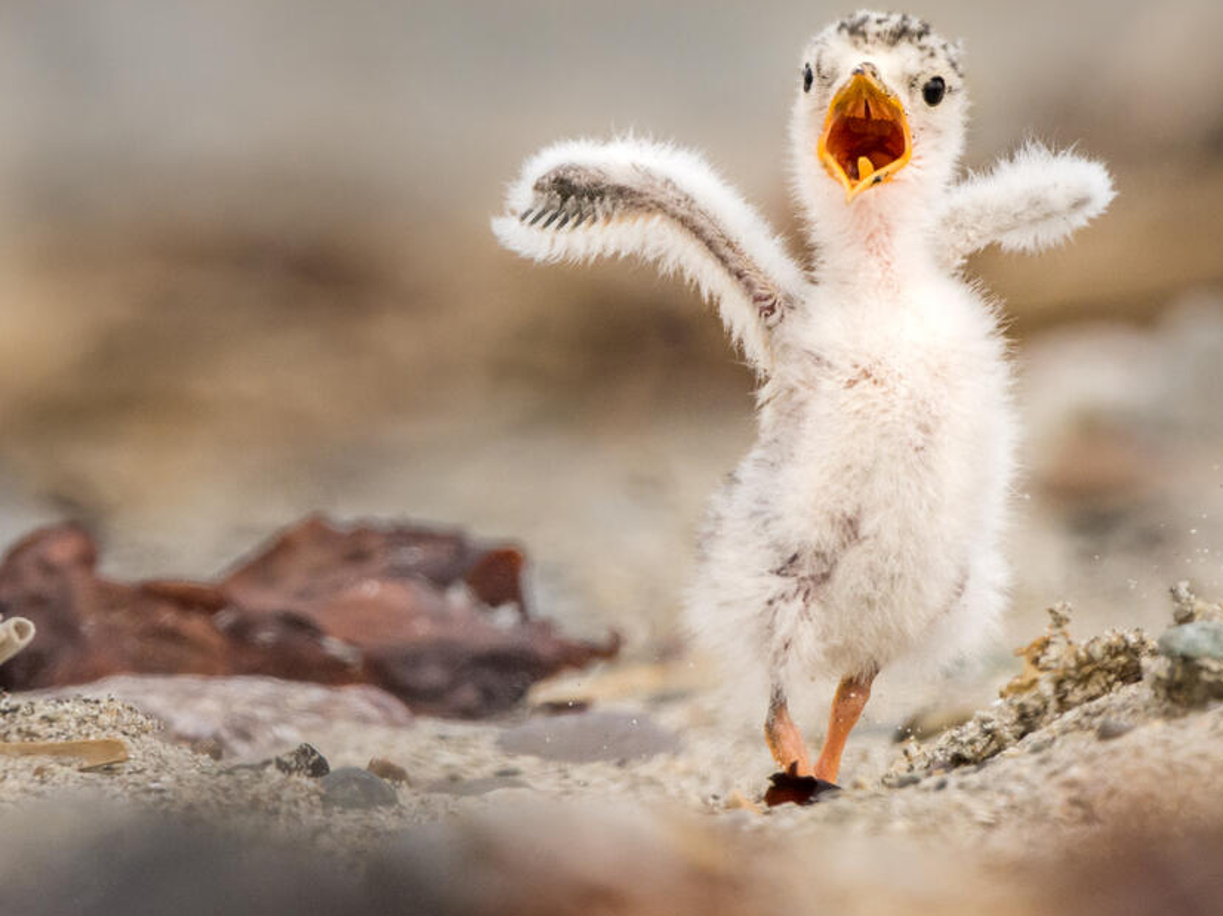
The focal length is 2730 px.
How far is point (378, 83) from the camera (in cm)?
43.4
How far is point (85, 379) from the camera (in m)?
0.45
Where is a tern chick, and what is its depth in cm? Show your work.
Position in the image: (838, 366)
Edges: (825, 33), (838, 776)
Span in the image = √((838 − 825)² + (776 − 33)²) = 743 px
Real span ≈ 8.7 cm
Depth = focal length × real span ÷ span in the image = 2730 × 8.7 ÷ 743 = 32.0 cm
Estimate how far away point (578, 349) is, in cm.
43.6
